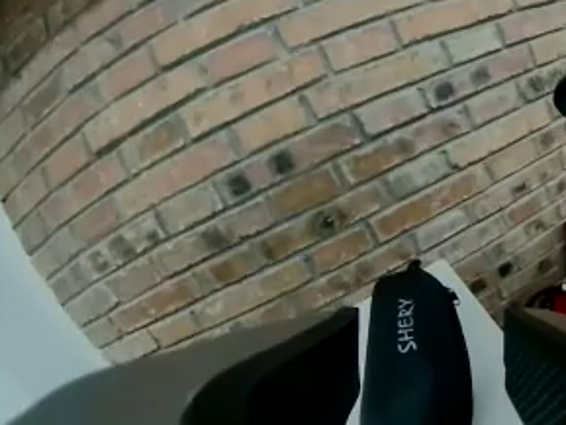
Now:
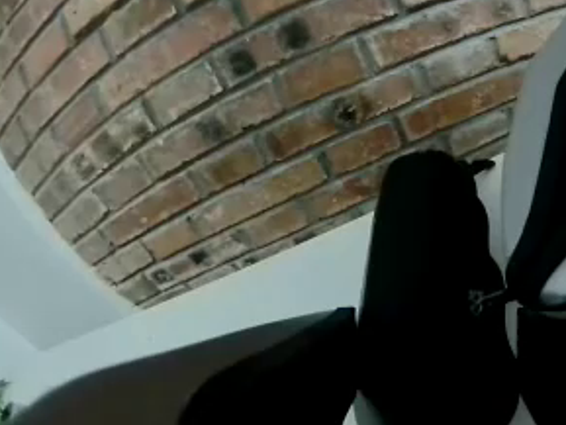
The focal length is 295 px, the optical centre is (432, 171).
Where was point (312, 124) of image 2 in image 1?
[298, 233]
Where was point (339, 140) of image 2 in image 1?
[321, 244]
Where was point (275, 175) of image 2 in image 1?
[267, 275]
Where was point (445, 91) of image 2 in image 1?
[408, 198]
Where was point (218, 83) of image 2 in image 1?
[219, 201]
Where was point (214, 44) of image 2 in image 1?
[216, 170]
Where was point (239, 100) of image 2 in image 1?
[237, 215]
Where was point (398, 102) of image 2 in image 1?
[369, 211]
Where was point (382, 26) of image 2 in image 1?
[351, 152]
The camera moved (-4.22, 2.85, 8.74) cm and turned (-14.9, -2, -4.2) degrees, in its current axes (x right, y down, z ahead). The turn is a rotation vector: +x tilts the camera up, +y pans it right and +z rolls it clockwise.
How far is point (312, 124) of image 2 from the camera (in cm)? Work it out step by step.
In image 1: (298, 233)
Lens distortion: too large to triangulate
Depth by eye: about 38.1 cm
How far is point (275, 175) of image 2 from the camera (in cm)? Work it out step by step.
In image 1: (267, 275)
Lens distortion: too large to triangulate
Depth by eye: about 39.6 cm
